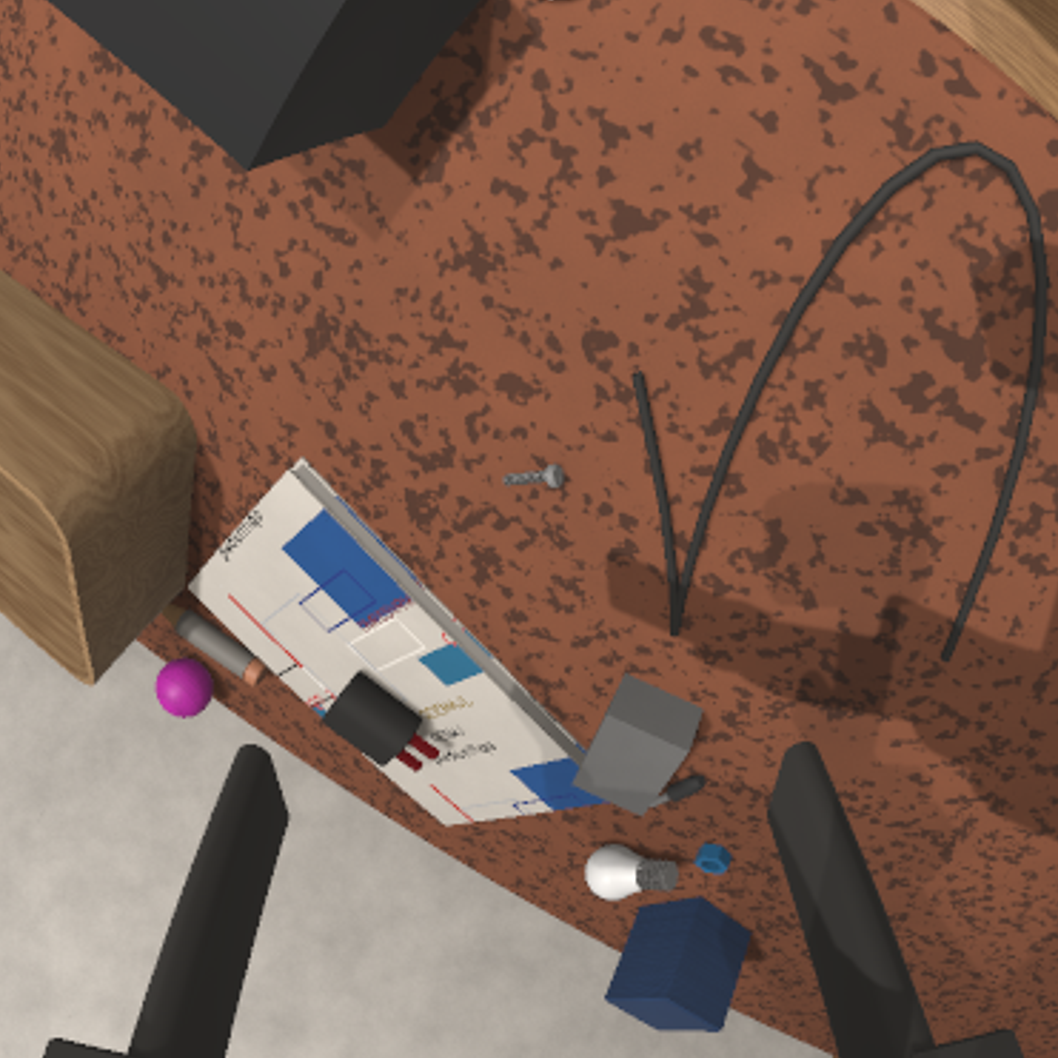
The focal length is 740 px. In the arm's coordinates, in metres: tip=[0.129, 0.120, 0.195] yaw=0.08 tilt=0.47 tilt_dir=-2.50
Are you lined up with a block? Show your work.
Block: pixel (637, 745)
Going straight down, the gripper lands at: (685, 467)
Offset right in the image ≈ 0.005 m (as if seen from straight overhead; perspective puts the point's pixel left of the landing spot)
Offset up in the image ≈ -0.116 m
Image right, in the arm's axes = (cos(yaw), sin(yaw)) = (cos(0.08), sin(0.08)) = (0.997, 0.080)
Image up, in the arm's axes = (-sin(yaw), cos(yaw)) = (-0.080, 0.997)
Move = offset right × image right + offset up × image up = 0.005 × (0.997, 0.080) + (-0.116) × (-0.080, 0.997) = (0.014, -0.115) m
New position = tip + move = (0.129, 0.120) + (0.014, -0.115) = (0.143, 0.005) m
Length of the move = √(0.014² + (-0.115)²) = 0.116 m
Lined up (within 0.02 m)? 0.116 ≥ 0.02, so no
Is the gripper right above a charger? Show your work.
Charger: pixel (377, 722)
Going straight down, the gripper lands at: (685, 467)
Offset right in the image ≈ -0.117 m
Offset up in the image ≈ -0.158 m
Image right, in the arm's axes = (cos(yaw), sin(yaw)) = (cos(0.08), sin(0.08)) = (0.997, 0.080)
Image up, in the arm's axes = (-sin(yaw), cos(yaw)) = (-0.080, 0.997)
Move = offset right × image right + offset up × image up = -0.117 × (0.997, 0.080) + (-0.158) × (-0.080, 0.997) = (-0.104, -0.167) m
New position = tip + move = (0.129, 0.120) + (-0.104, -0.167) = (0.025, -0.047) m
Length of the move = √((-0.104)² + (-0.167)²) = 0.197 m
Lined up (within 0.02 m)? 0.197 ≥ 0.02, so no
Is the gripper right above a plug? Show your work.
Plug: pixel (680, 791)
Going straight down, the gripper lands at: (685, 467)
Offset right in the image ≈ 0.026 m
Offset up in the image ≈ -0.161 m
Image right, in the arm's axes = (cos(yaw), sin(yaw)) = (cos(0.08), sin(0.08)) = (0.997, 0.080)
Image up, in the arm's axes = (-sin(yaw), cos(yaw)) = (-0.080, 0.997)
Move = offset right × image right + offset up × image up = 0.026 × (0.997, 0.080) + (-0.161) × (-0.080, 0.997) = (0.039, -0.158) m
New position = tip + move = (0.129, 0.120) + (0.039, -0.158) = (0.168, -0.038) m
Length of the move = √(0.039² + (-0.158)²) = 0.163 m
Lined up (within 0.02 m)? 0.163 ≥ 0.02, so no
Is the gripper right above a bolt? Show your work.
Bolt: pixel (537, 477)
Going straight down, the gripper lands at: (685, 467)
Offset right in the image ≈ -0.046 m
Offset up in the image ≈ -0.014 m
Image right, in the arm's axes = (cos(yaw), sin(yaw)) = (cos(0.08), sin(0.08)) = (0.997, 0.080)
Image up, in the arm's axes = (-sin(yaw), cos(yaw)) = (-0.080, 0.997)
Move = offset right × image right + offset up × image up = -0.046 × (0.997, 0.080) + (-0.014) × (-0.080, 0.997) = (-0.045, -0.018) m
New position = tip + move = (0.129, 0.120) + (-0.045, -0.018) = (0.084, 0.102) m
Length of the move = √((-0.045)² + (-0.018)²) = 0.048 m
Lined up (within 0.02 m)? 0.048 ≥ 0.02, so no
